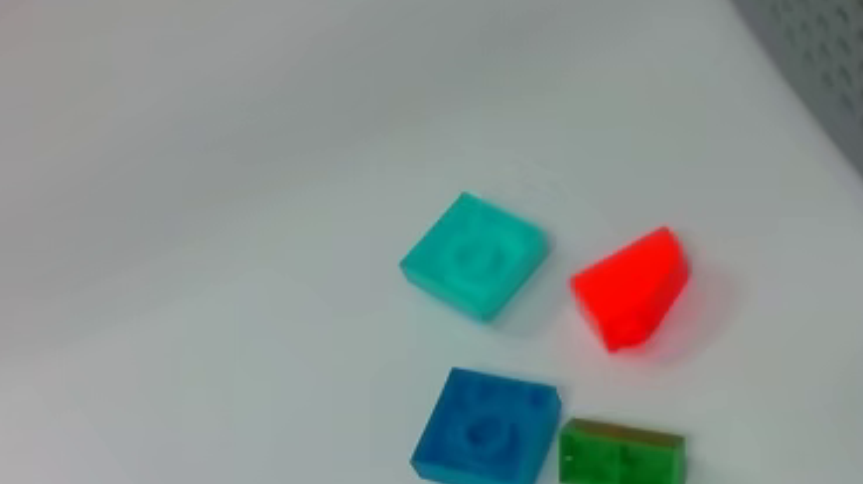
> I'm curious, is the red block @ column 634, row 284 wider than 5 cm? (Y/N)
N
> Down or up in the picture: which way must the green block @ column 634, row 464 go to end up at the red block @ column 634, row 284?
up
